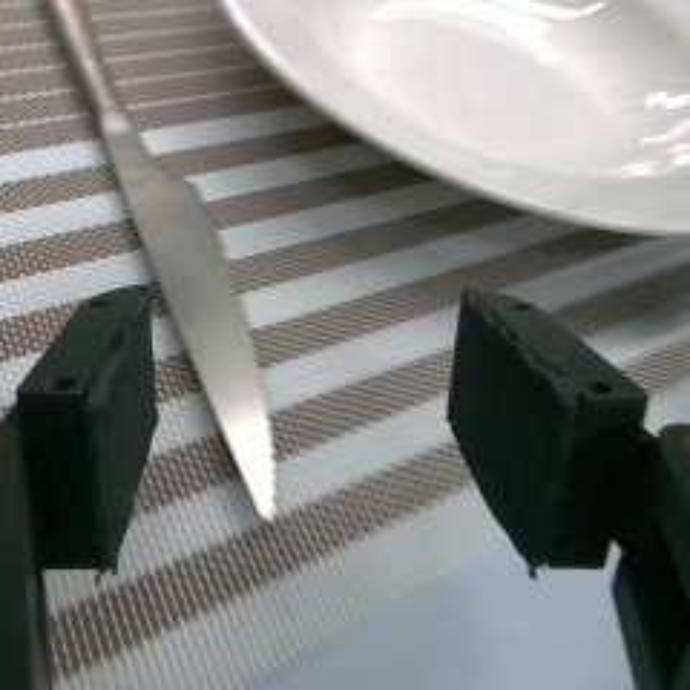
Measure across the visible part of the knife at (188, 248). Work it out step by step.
Actual span: about 1.9 cm
Endpoints: (153, 263), (217, 237)
Span in the image = sqrt((217 - 153)^2 + (263 - 237)^2) = 69 px
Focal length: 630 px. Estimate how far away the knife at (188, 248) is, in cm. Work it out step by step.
Depth = focal length * actual span / span in the image = 630 * 1.9 / 69 = 17.3 cm
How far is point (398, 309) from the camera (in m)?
0.170
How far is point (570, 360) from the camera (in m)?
0.079
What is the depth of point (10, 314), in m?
0.149
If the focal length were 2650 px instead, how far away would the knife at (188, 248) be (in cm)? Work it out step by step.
Depth = focal length * actual span / span in the image = 2650 * 1.9 / 69 = 73.0 cm
